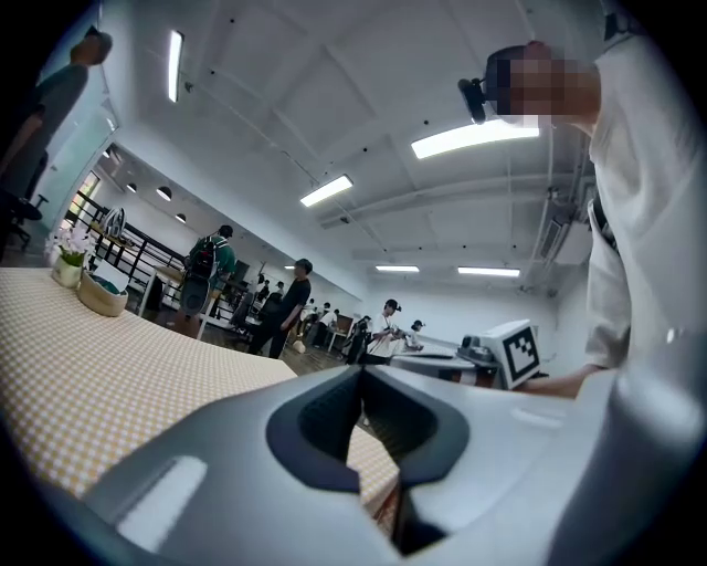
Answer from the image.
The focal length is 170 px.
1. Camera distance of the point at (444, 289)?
14.2 ft
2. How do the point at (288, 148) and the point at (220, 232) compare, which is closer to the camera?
the point at (220, 232)
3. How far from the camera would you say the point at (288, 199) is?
11.7 ft
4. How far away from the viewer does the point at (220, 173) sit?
7.9 ft
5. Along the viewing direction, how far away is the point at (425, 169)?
7.1 ft
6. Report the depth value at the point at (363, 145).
7.1 ft
